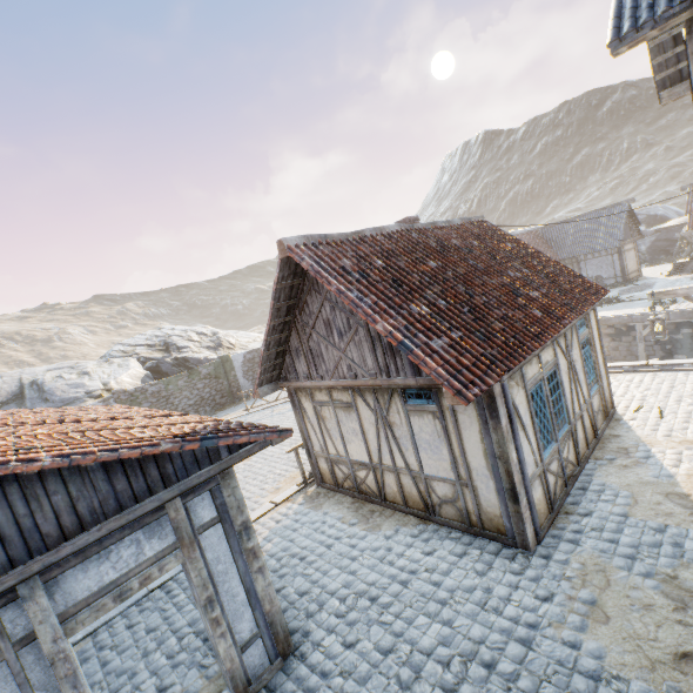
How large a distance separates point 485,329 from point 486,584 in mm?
4030

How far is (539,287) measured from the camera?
28.5ft

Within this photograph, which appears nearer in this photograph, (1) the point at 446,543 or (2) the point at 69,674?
(2) the point at 69,674

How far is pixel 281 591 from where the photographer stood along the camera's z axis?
6839mm

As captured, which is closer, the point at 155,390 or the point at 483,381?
the point at 483,381

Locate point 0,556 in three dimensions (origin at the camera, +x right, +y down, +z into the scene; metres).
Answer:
(-3.23, 1.95, 3.63)

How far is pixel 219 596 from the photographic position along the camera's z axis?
490 cm

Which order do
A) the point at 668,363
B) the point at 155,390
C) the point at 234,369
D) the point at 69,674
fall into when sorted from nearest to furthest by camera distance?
1. the point at 69,674
2. the point at 668,363
3. the point at 155,390
4. the point at 234,369

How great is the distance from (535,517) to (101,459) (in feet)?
20.5

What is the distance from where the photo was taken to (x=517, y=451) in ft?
19.4

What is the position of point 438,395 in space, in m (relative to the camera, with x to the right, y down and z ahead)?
(1.61, 0.84, 6.47)

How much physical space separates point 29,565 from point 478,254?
376 inches

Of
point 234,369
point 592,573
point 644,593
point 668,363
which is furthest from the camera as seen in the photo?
point 234,369

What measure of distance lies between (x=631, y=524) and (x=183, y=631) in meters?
7.72

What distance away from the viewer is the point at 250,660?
5.13 metres

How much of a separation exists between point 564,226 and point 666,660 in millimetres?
34202

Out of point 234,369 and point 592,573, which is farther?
point 234,369

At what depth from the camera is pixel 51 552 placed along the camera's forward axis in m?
3.81

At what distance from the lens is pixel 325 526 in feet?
27.5

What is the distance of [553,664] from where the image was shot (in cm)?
435

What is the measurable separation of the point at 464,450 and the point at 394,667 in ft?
10.4

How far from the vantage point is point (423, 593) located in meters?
5.87

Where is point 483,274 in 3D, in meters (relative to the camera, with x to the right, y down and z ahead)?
(3.11, -1.65, 8.40)
